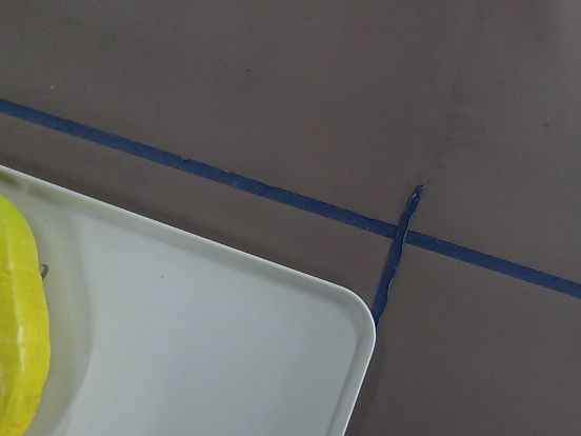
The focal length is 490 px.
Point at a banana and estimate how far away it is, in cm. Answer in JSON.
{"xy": [24, 318], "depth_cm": 31.3}
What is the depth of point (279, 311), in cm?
34.4
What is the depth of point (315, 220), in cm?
35.3
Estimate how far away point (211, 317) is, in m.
0.34
